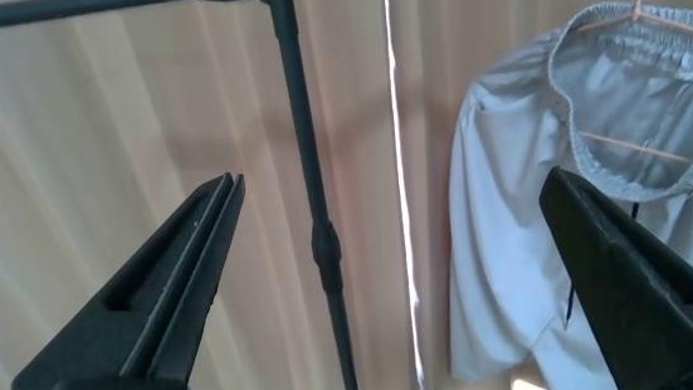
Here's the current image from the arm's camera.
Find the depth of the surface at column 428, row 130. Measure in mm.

approx. 501 mm

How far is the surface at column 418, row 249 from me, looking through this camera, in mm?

approx. 577 mm

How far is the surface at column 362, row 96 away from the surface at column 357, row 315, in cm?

approx. 35.7 cm

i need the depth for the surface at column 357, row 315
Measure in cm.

approx. 65.8 cm

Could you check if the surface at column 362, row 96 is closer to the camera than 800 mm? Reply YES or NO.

YES

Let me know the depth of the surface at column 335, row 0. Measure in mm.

approx. 447 mm

